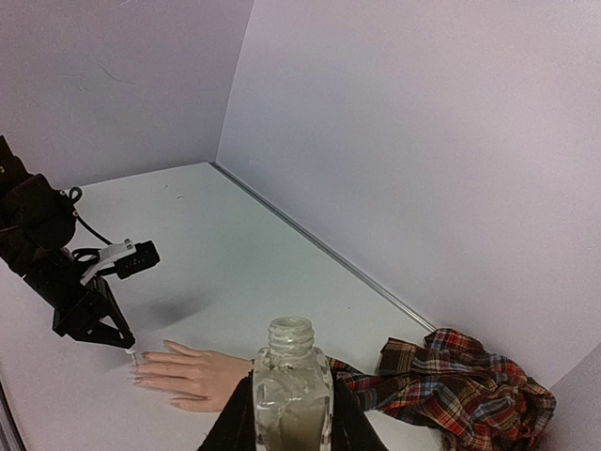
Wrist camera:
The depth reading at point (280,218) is 85.9 cm.
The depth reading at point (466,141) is 54.2 cm.
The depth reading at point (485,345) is 59.7 cm.
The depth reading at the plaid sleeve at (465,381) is 41.6 cm.
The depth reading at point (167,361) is 39.3 cm.
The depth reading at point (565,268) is 45.8 cm.
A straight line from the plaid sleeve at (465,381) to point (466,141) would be 42.5 cm long.
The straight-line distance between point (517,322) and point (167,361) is 65.4 cm.
